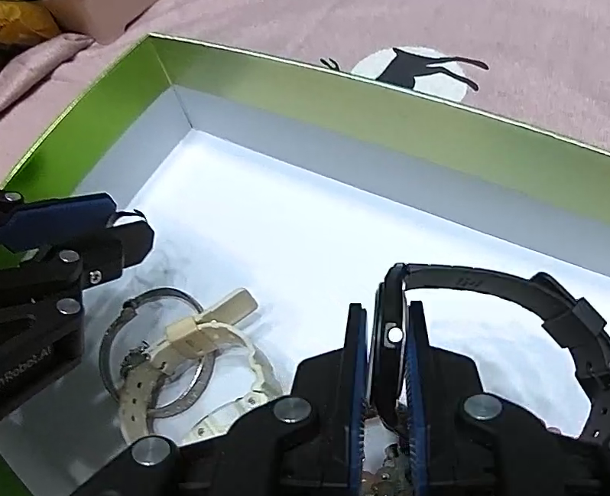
<question>Can you see whether point (x=295, y=166) or point (x=400, y=161) is farther from the camera? Answer in JSON.</question>
<answer>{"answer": "point (x=295, y=166)"}</answer>
<question>How much further away from here is point (x=314, y=273) than point (x=348, y=446) in centimetres? Answer in JSON.</question>
<answer>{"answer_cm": 13.7}</answer>
<question>What's the distance between point (x=314, y=273) and point (x=348, y=446) in centimetres? Answer in JSON.</question>
<answer>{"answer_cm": 13.8}</answer>
<question>If you measured straight from point (x=414, y=142) to point (x=400, y=161) with a ruler, what would you get in centimetres? Answer in JSON.</question>
<answer>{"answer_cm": 1.6}</answer>
